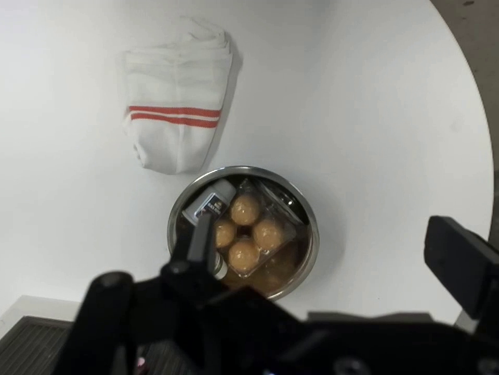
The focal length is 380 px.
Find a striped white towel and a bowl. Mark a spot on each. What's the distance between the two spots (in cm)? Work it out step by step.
Striped white towel: at (177, 72), depth ~ 53.0 cm
Bowl: at (284, 271), depth ~ 52.9 cm
Offset across the image ~ 31.4 cm
Depth offset = 53.0 - 52.9 = 0.1 cm
Total distance = sqrt(offset across the image**2 + depth offset**2) = sqrt(31.4**2 + 0.1**2) = 31.4 cm
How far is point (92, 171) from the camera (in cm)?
58.0
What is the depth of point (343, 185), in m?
0.552
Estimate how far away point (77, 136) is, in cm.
56.8
